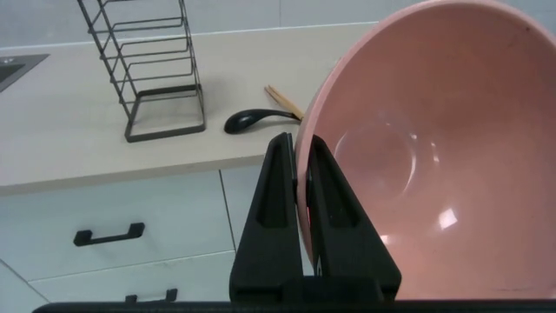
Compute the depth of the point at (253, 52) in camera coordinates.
about 70.7 centimetres
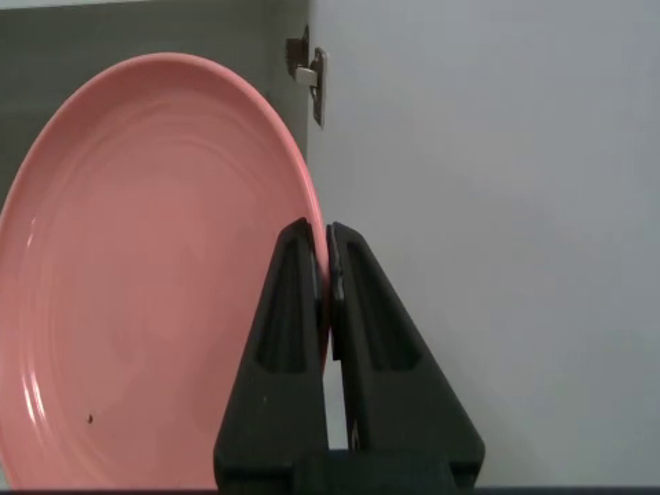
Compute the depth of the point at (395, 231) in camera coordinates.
about 29.0 centimetres
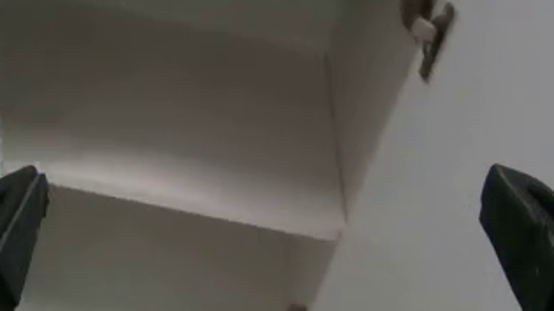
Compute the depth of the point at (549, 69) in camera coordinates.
about 35.0 centimetres
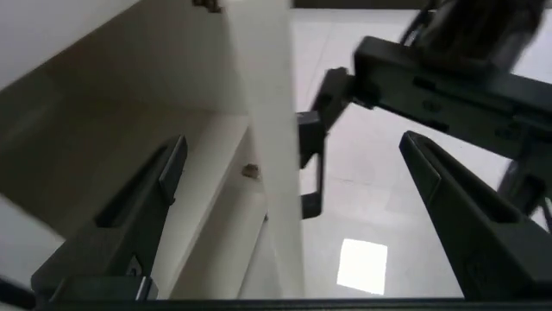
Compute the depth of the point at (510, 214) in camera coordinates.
about 8.0 centimetres
